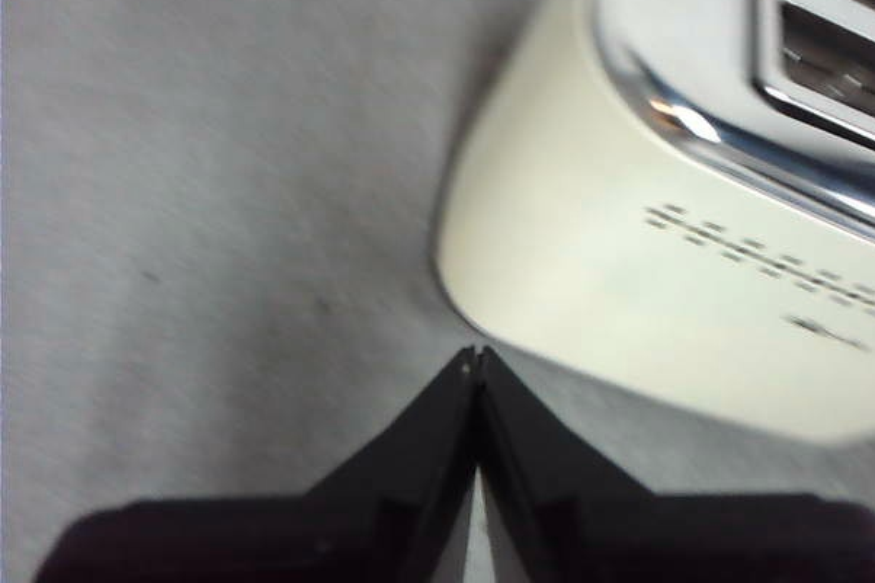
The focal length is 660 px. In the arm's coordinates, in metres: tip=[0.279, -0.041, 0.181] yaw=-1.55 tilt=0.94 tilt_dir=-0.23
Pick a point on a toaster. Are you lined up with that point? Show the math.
Toaster: at (686, 215)
Going straight down, the gripper lands at: (346, 503)
Gap right in the image ≈ 0.069 m
Gap up in the image ≈ 0.058 m
Image right, in the arm's axes = (cos(yaw), sin(yaw)) = (cos(-1.55), sin(-1.55)) = (0.021, -1.000)
Image up, in the arm's axes = (-sin(yaw), cos(yaw)) = (1.000, 0.021)
Move = gap right · image right + gap up · image up = 0.069 · (0.021, -1.000) + 0.058 · (1.000, 0.021) = (0.059, -0.068) m
Target = tip + move = (0.279, -0.041) + (0.059, -0.068) = (0.338, -0.109) m
Length of the move = √(0.059² + (-0.068)²) = 0.090 m
Lined up (within 0.02 m)? 0.090 ≥ 0.02, so no
